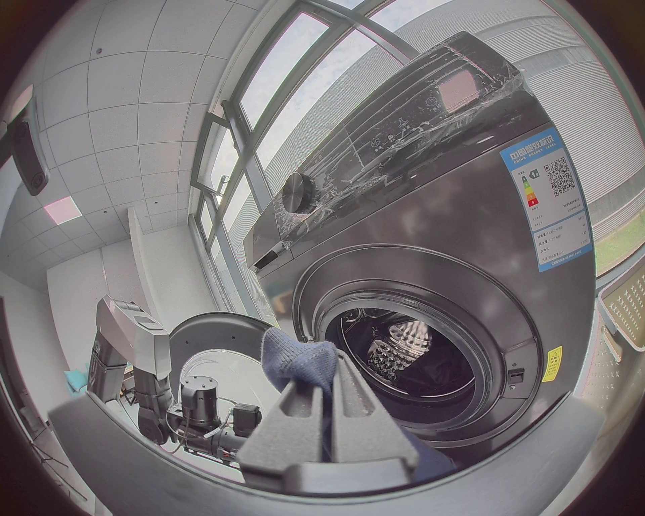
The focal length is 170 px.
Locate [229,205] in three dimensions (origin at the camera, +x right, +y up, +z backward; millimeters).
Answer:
(-1360, 765, -2310)

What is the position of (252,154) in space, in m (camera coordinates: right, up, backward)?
(-0.725, 1.071, -1.565)

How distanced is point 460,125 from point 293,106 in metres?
1.577

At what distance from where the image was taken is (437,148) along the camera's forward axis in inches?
4.77

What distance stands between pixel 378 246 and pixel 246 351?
1.186ft

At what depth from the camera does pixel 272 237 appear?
1.073ft

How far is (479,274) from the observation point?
13.2 cm

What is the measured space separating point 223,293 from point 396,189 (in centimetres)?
394.7

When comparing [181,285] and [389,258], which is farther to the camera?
[181,285]

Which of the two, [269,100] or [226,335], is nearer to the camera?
[226,335]

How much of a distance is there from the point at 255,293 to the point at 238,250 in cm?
69.7

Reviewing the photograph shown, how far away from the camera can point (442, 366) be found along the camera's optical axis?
0.299 m

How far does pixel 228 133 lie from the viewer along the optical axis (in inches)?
68.25

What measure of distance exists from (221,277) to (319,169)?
382.7 cm

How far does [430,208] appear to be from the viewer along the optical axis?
0.479 feet

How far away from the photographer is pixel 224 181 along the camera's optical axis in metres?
2.068

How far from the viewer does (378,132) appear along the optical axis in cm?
14.9

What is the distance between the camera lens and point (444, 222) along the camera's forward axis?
14.1 cm

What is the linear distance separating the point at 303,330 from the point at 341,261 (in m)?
0.232

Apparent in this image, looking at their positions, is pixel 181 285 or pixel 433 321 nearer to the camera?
pixel 433 321

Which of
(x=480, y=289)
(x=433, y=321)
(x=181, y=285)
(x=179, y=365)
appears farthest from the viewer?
(x=181, y=285)

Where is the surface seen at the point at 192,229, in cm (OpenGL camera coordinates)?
(-294.3, 63.8, -336.5)

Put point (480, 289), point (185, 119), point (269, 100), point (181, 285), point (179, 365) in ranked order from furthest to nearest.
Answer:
point (181, 285) > point (185, 119) > point (269, 100) > point (179, 365) > point (480, 289)
